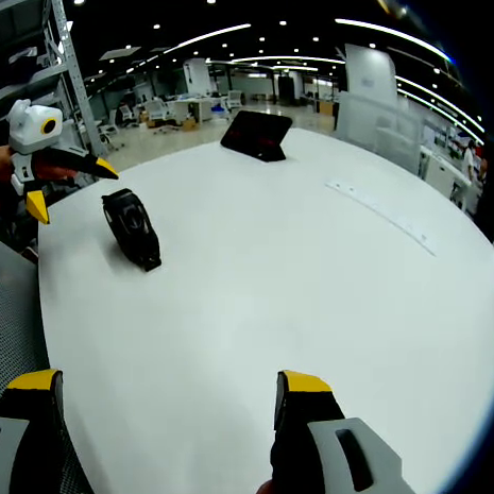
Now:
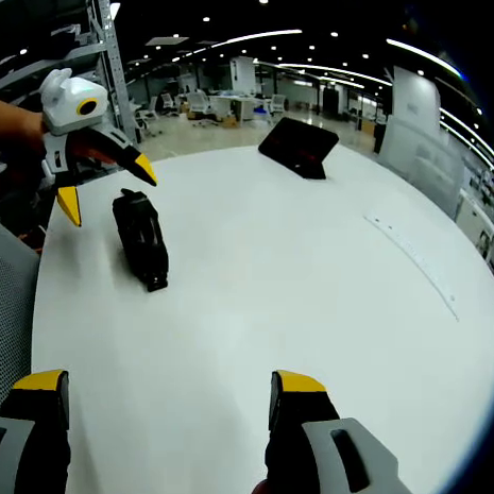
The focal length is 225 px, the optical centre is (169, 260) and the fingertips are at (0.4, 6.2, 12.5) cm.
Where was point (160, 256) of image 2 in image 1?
[152, 240]
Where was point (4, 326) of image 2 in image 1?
[14, 330]
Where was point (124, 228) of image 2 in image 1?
[117, 218]
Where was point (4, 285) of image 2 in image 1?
[9, 293]
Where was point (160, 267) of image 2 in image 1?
[152, 249]
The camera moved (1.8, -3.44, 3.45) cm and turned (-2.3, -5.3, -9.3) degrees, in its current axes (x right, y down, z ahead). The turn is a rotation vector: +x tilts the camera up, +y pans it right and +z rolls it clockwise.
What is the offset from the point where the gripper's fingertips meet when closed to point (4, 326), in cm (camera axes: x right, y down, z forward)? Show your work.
Match in image 1: (14, 330)
Lens distortion: too large to triangulate
Depth by eye ≈ 22.0 cm
Right of the camera ≈ -20.9 cm
Down from the camera ≈ 8.3 cm
Offset = (right, down, depth) - fingertips = (-20.9, 8.3, 22.0) - (0.4, 6.2, 12.5) = (-21.3, 2.1, 9.5) cm
Would the fingertips close on that exact spot? no
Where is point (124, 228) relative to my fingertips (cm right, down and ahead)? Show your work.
Match in image 1: (117, 218)
Lens distortion: small
Without the rotation = (117, 218) rotated by (2.3, 5.3, 9.3) degrees = (146, 203)
Shift in y = 203 - 228 = -25 px
Pixels from centre = 203 - 260 = -57 px
Depth = (focal length * move down - pixels from centre * move ahead) / shift = (225 * (-3.44) - (-57) * 3.45) / (-25) = (-774 - (-196.65)) / (-25) = -577.35 / (-25) = 23.1 cm
Right of the camera = (x - centre x) * depth / focal length = (124 - 169) * 23.1 / 225 = -4.6 cm
Down from the camera = (y - centre y) * depth / focal length = (228 - 260) * 23.1 / 225 = -3.3 cm
Offset = (right, down, depth) - fingertips = (-4.6, -3.3, 23.1) - (0.4, 6.2, 12.5) = (-5.0, -9.5, 10.6) cm
Would the fingertips close on that exact spot? no
